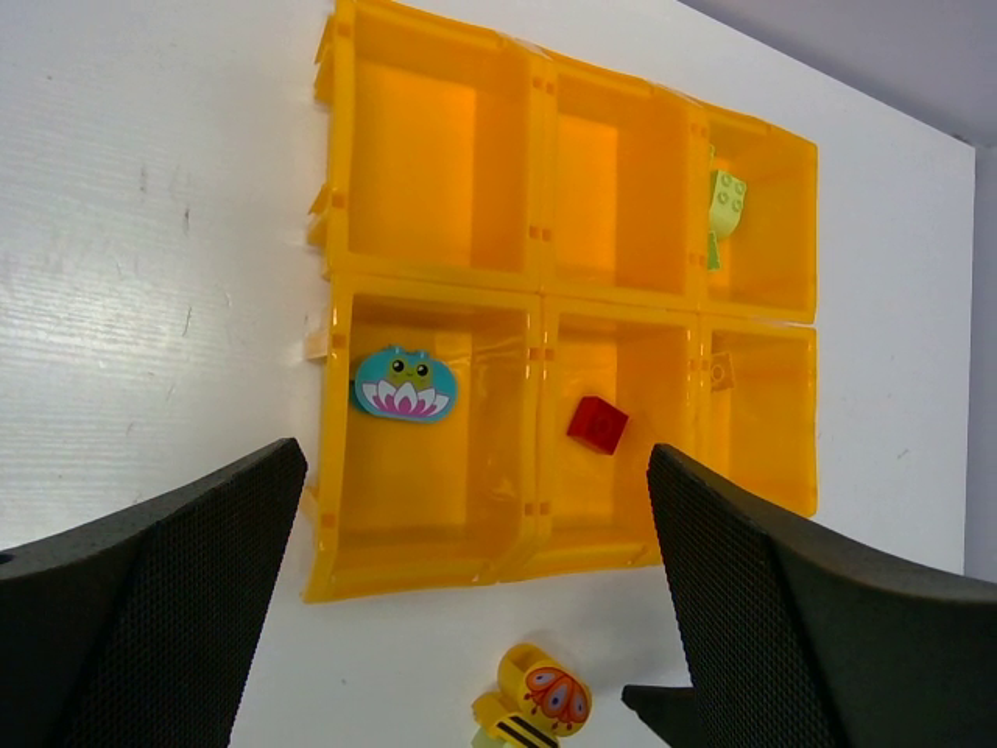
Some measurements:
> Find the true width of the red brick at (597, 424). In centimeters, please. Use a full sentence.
The width across the red brick at (597, 424) works out to 3.8 cm.
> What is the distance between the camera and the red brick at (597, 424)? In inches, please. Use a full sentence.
From where the picture was taken, the red brick at (597, 424) is about 16.9 in away.
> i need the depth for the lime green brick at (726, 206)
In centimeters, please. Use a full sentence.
Relative to the camera, the lime green brick at (726, 206) sits at a depth of 49.1 cm.
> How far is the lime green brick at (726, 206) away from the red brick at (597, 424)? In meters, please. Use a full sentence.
The red brick at (597, 424) lies at a distance from the lime green brick at (726, 206) of about 0.216 m.
